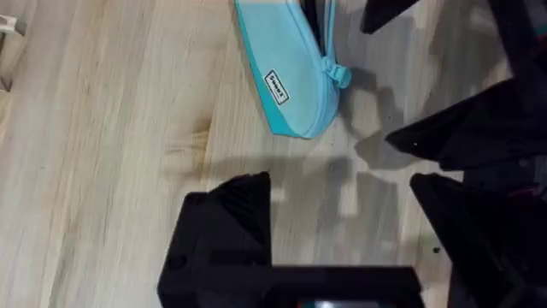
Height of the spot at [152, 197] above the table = 0.0 inches
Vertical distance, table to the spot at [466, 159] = 6.4 inches
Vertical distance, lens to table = 13.7 inches
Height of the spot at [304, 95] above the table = 2.7 inches
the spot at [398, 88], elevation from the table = 0.0 inches
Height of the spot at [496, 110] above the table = 7.1 inches
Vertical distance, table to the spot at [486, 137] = 6.8 inches
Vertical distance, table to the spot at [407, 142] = 4.7 inches
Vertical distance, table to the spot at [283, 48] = 2.8 inches
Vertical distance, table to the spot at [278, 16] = 3.2 inches
